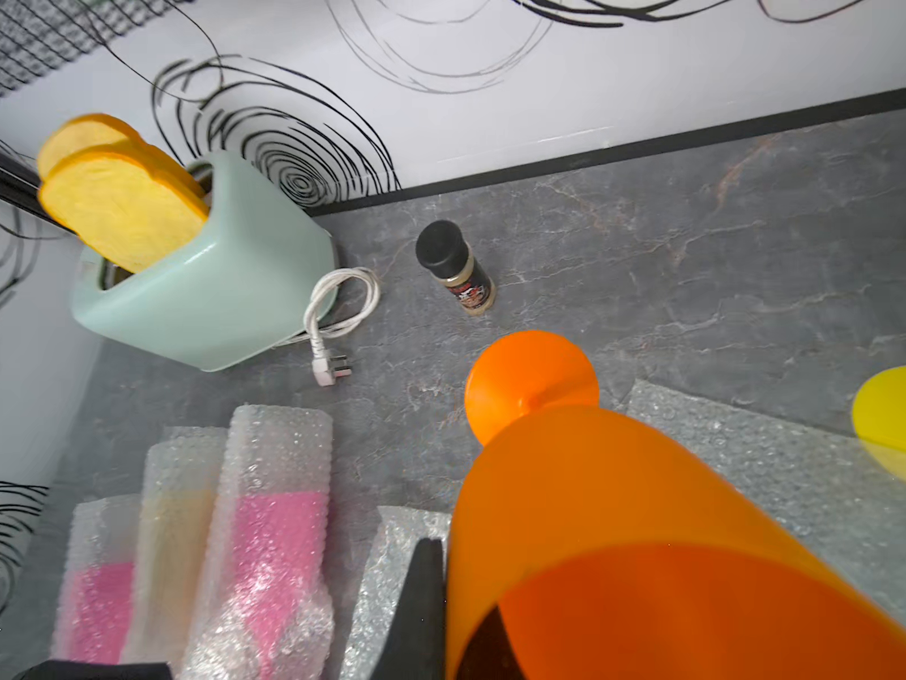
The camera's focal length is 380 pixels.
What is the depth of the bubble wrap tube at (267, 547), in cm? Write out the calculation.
Real size ≈ 9.3 cm
Edge pixels: (209, 537), (321, 558)
Size in the image = √((321 - 209)² + (558 - 537)²) = 114 px
Depth = focal length · real size / size in the image = 380 · 9.3 / 114 = 31.0 cm
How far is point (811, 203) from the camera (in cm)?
30.7
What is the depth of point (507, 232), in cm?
40.5
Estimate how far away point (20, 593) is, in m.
0.528
